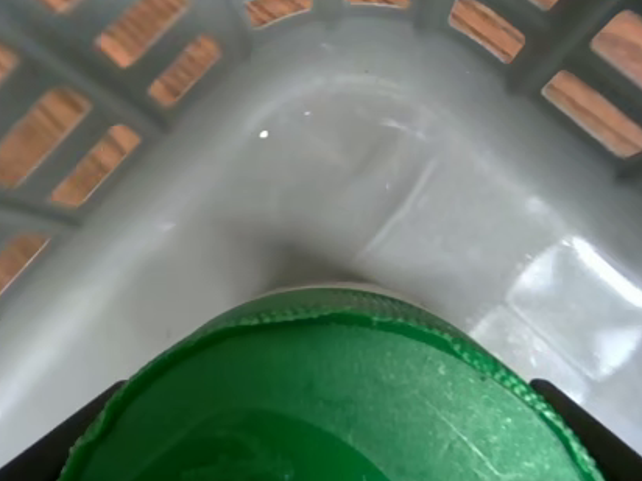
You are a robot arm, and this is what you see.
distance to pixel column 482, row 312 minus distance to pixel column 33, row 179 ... 3.2 centimetres
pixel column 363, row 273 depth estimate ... 14.9 centimetres
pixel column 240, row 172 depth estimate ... 15.0 centimetres
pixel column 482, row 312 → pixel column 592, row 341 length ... 3.0 centimetres
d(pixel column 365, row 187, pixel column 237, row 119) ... 4.2 centimetres
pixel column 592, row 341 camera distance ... 14.3 centimetres
